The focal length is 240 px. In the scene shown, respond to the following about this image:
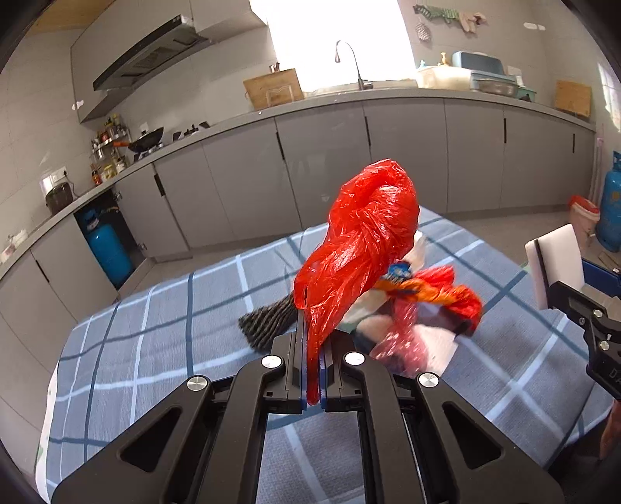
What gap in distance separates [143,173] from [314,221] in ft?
3.726

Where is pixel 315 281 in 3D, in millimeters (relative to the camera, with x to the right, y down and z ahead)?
(3, 11, 98)

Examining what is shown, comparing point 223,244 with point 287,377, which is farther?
point 223,244

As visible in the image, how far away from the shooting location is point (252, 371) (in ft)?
0.231

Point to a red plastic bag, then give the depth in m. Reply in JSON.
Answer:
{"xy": [365, 240], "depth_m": 0.102}

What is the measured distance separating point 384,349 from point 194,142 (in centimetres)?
132.4

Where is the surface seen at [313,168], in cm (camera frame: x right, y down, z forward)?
(3.0, -43.4, 115.1)

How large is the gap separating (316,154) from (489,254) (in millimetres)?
970

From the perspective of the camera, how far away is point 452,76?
0.771m

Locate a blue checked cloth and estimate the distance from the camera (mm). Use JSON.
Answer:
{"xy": [155, 349], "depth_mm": 293}

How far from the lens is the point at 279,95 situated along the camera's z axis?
1286 millimetres

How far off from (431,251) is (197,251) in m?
1.522

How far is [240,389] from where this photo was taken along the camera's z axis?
61 mm

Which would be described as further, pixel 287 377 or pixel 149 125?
pixel 149 125

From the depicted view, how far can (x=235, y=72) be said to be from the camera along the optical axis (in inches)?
50.79

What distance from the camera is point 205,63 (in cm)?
123.4

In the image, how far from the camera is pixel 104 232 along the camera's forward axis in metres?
1.257

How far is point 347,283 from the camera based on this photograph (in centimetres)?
9.5

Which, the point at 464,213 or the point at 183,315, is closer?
the point at 183,315
